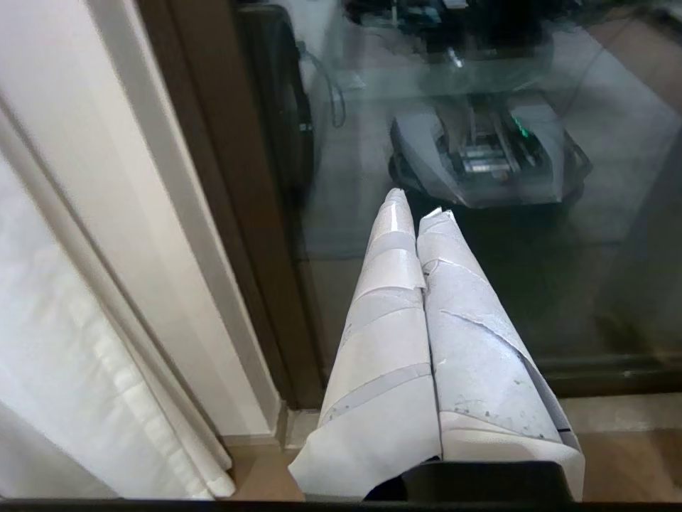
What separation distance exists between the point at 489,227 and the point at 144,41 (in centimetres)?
55.6

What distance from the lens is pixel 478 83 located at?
0.60m

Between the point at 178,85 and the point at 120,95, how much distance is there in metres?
0.09

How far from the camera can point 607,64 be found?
57.8 cm

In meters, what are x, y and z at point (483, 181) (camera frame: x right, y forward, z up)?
(0.222, 0.702, 0.115)

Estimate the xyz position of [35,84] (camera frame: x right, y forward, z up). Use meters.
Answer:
(-0.312, 0.499, 0.175)

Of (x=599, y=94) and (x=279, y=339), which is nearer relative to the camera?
(x=599, y=94)

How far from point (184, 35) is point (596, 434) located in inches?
40.76

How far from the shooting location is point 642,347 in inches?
38.24

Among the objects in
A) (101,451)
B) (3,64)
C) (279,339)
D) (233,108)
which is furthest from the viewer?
(279,339)

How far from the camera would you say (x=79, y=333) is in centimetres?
59.2

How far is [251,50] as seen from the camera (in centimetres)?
58.0

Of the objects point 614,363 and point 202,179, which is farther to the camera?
point 614,363

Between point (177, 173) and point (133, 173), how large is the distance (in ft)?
0.23

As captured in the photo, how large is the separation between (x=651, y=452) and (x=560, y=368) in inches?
9.34

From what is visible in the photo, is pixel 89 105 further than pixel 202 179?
No

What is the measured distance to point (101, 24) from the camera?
47.3 centimetres

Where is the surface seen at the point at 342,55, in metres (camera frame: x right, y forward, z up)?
(0.003, 0.587, 0.252)

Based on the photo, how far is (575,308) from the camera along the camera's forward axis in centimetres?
88.8

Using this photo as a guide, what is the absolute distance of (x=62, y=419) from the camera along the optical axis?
0.68 m

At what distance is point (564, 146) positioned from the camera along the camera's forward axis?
658 mm

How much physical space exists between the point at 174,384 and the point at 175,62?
0.51m

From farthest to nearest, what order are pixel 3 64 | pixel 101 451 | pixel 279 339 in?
pixel 279 339
pixel 101 451
pixel 3 64
